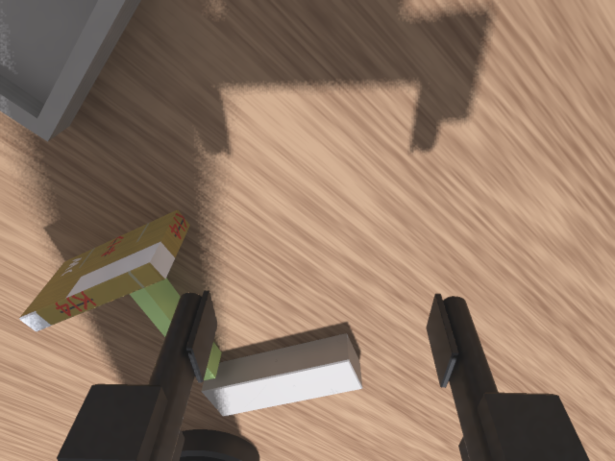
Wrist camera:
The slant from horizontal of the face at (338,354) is 90 degrees.
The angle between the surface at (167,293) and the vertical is 0 degrees.
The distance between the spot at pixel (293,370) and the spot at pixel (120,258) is 12.5 centimeters.
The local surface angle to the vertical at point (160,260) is 0 degrees.
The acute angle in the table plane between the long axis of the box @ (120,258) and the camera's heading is 62 degrees.
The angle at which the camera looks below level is 55 degrees.
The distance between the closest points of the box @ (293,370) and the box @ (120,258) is 10.3 centimeters.
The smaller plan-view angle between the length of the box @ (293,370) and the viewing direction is 68 degrees.
